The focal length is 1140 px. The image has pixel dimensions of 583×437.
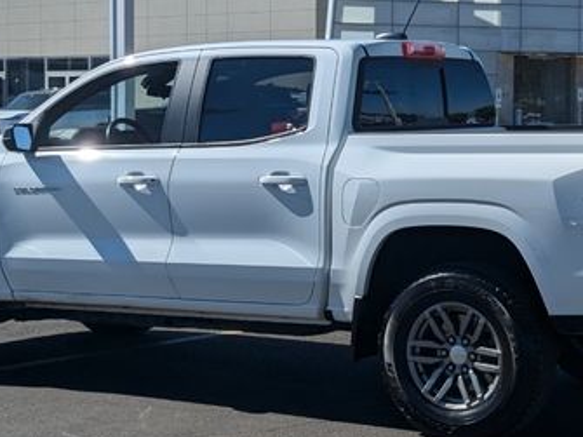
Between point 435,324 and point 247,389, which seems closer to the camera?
point 435,324

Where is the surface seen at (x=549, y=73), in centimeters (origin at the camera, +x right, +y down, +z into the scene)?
(1196, -670, 5233)

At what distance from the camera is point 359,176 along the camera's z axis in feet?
19.0

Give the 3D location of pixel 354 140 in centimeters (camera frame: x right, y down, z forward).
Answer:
(33, -41, 594)

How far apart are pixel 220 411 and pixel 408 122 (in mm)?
1927

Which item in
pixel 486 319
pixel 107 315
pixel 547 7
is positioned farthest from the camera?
pixel 547 7

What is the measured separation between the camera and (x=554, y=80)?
2066 inches

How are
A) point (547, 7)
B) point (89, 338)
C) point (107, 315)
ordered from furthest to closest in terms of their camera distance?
point (547, 7) → point (89, 338) → point (107, 315)

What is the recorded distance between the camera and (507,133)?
5620 mm

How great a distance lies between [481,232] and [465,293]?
31 centimetres

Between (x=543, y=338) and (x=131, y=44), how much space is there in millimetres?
11635

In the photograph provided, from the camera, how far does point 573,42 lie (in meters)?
50.3

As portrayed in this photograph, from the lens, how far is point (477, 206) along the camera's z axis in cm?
546

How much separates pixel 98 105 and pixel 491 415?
3.03 meters

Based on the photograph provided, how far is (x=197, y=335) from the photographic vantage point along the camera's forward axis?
8692 mm

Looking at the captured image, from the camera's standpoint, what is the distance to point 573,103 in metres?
52.0

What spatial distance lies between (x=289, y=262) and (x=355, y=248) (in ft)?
1.28

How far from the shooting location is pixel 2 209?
682 cm

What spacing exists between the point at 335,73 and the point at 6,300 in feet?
8.06

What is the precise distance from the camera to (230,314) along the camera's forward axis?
622 centimetres

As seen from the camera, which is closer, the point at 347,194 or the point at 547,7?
the point at 347,194

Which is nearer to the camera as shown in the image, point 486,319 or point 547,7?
point 486,319

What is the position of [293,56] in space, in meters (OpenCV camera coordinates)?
(0.01, -0.91, 6.35)
